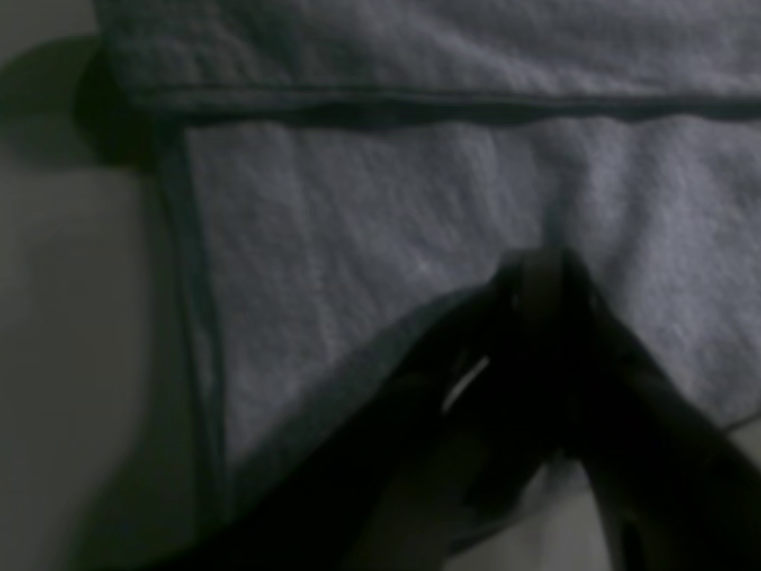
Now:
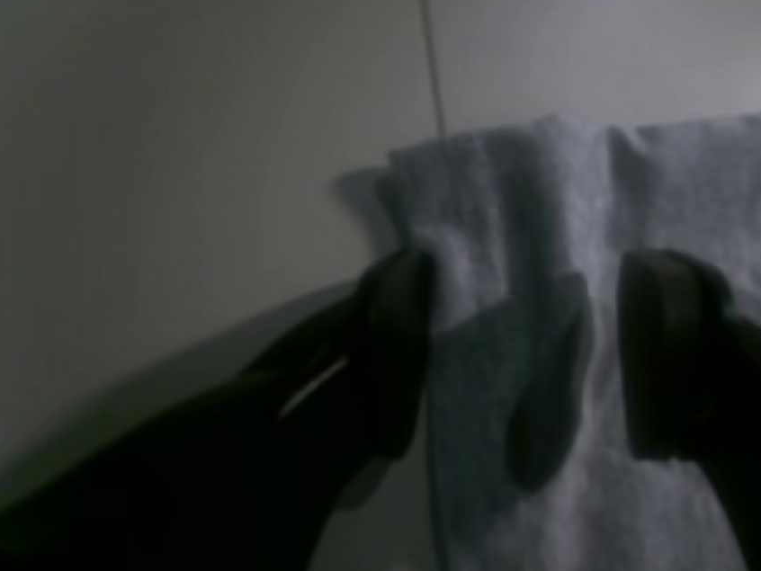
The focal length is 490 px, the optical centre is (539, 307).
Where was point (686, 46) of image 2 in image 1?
out of view
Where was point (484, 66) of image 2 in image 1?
out of view
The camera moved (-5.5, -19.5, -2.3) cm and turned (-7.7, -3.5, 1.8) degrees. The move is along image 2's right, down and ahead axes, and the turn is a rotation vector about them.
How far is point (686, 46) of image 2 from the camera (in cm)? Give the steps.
In image 1: out of view, so can't triangulate
Depth by eye ≈ 13.2 cm
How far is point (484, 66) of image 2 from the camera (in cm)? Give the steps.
In image 1: out of view, so can't triangulate
Depth by eye ≈ 12.1 cm
